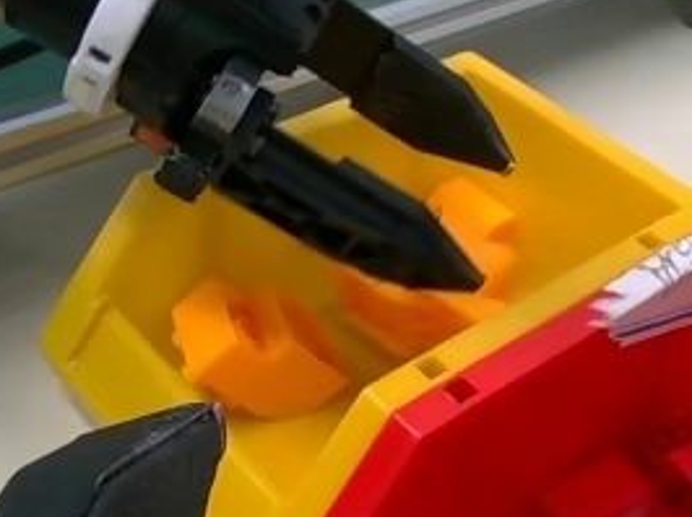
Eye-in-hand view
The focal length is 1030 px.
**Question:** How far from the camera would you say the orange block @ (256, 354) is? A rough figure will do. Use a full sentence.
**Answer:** The estimated depth of the orange block @ (256, 354) from the camera is 12 inches.

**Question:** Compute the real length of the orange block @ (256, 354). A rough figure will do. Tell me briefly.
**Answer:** Tip to tip, the orange block @ (256, 354) measures about 2 inches.

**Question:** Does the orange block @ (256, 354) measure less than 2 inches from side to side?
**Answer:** Yes.

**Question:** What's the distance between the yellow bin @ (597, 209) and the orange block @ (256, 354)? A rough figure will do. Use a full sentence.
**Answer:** The direct distance between the yellow bin @ (597, 209) and the orange block @ (256, 354) works out to 5 inches.

